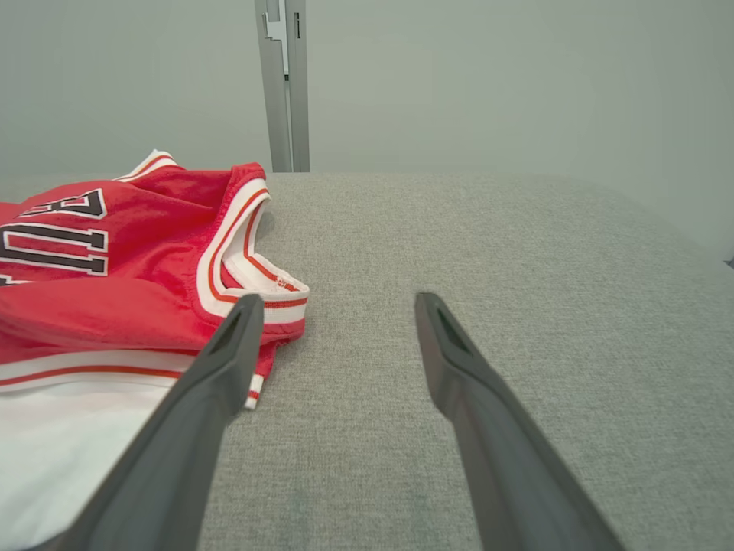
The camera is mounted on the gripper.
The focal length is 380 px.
Looking through the camera, the garment at (64,261) is about 20.0cm away.
Seen from the camera, the surface at (362,151) lies at a depth of 71.7cm.
The z-distance from the camera to the surface at (436,24) is 59.9cm.
The surface at (332,97) and the garment at (64,261) sit about 56.1cm from each other.
